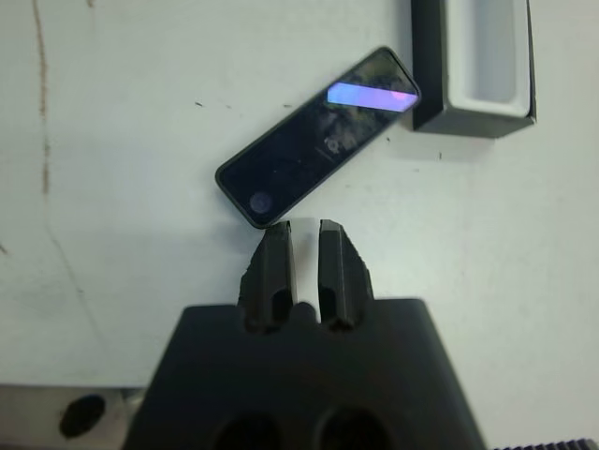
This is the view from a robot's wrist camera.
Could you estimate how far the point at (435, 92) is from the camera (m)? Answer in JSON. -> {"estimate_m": 0.115}
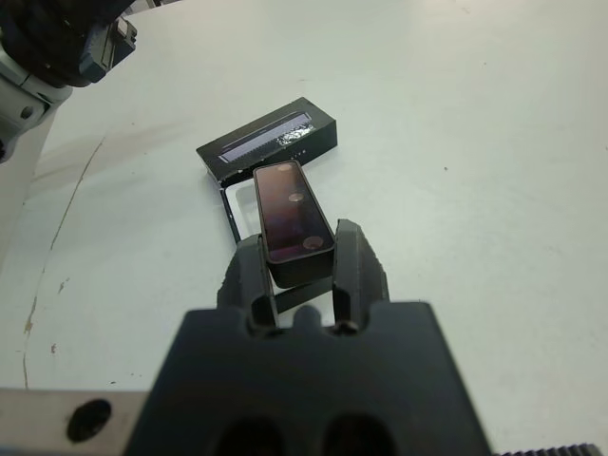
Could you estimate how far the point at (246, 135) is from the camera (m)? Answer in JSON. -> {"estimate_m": 0.242}
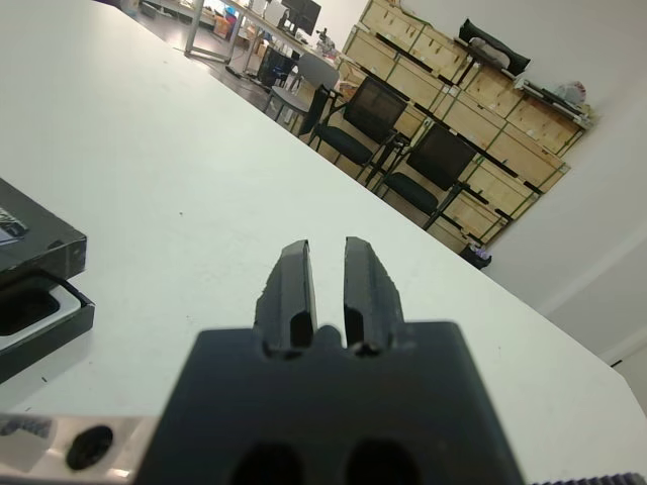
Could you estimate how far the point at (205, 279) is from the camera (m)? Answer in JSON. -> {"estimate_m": 0.237}
